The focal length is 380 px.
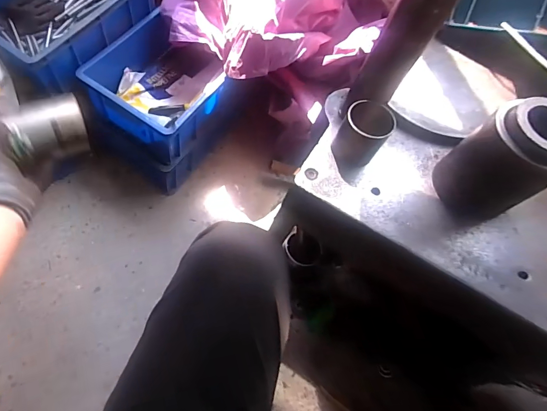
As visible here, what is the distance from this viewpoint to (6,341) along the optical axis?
808mm

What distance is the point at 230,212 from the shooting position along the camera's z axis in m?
1.055

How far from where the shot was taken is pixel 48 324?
0.842 meters

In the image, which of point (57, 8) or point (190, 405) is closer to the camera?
point (190, 405)

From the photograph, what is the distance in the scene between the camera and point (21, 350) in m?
0.812

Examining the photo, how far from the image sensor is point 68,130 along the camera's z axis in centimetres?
53.0

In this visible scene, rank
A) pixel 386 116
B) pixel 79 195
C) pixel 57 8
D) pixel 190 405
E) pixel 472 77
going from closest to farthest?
pixel 190 405 → pixel 386 116 → pixel 472 77 → pixel 57 8 → pixel 79 195

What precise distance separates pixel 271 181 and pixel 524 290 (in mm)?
631

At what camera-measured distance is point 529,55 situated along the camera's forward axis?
27.52 inches

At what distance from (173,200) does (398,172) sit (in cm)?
60.1

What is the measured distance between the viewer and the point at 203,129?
3.124 ft

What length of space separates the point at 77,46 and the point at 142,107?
8.30 inches

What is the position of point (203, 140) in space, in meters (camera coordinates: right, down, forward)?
(-0.190, -0.176, 0.985)

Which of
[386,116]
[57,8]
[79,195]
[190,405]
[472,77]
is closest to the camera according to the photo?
[190,405]

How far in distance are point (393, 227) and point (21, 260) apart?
84.0 cm

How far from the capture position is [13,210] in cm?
43.5

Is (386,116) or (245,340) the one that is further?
(386,116)

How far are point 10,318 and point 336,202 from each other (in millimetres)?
779

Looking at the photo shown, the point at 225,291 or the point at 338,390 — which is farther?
the point at 338,390

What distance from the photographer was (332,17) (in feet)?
3.104

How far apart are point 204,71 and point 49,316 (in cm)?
74.9

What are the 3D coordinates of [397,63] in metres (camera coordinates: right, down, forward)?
(0.171, -0.203, 0.550)

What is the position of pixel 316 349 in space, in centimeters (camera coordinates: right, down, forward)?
(9.1, 33.1, 96.3)
